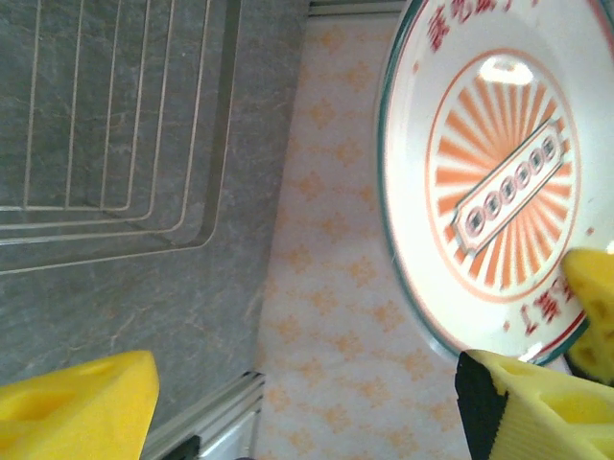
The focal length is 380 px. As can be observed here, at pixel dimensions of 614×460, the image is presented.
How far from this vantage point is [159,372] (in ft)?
1.505

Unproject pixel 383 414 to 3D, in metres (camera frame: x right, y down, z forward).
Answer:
(0.147, 0.333, 0.679)

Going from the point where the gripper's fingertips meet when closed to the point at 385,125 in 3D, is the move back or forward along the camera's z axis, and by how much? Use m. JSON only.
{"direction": "forward", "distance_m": 0.024}

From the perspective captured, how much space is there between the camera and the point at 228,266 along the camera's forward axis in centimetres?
56.6

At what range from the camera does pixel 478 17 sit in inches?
5.83

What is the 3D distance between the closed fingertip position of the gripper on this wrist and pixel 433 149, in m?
0.097

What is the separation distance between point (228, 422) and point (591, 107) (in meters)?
0.663

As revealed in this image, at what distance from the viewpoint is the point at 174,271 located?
45.2 centimetres

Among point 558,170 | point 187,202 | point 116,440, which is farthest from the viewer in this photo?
point 187,202

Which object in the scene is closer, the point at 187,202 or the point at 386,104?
the point at 386,104

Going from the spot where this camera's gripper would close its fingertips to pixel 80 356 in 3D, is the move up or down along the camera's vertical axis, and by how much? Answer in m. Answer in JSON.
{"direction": "down", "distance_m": 0.082}

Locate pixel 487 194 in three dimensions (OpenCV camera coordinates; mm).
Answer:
(82, -16, 165)

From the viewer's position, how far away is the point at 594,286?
0.586 feet

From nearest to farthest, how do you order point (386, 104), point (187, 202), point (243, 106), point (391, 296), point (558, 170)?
point (386, 104) → point (558, 170) → point (187, 202) → point (243, 106) → point (391, 296)

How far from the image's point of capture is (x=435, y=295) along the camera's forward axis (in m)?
0.147

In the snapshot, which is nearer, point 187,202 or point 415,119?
point 415,119

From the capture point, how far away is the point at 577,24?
176 mm

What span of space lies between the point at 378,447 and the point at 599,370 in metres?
0.590

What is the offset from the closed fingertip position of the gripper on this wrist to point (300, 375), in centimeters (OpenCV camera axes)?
(-0.4, 24.8, 64.4)

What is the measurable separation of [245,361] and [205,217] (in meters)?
0.306

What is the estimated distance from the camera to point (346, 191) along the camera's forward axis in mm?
706

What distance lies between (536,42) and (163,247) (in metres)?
0.385

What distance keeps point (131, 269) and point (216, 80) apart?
24.9 cm

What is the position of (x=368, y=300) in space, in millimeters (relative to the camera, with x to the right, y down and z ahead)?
(122, 127, 690)

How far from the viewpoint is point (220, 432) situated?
626 mm

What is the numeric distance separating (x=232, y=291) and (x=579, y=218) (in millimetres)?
478

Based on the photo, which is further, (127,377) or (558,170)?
(558,170)
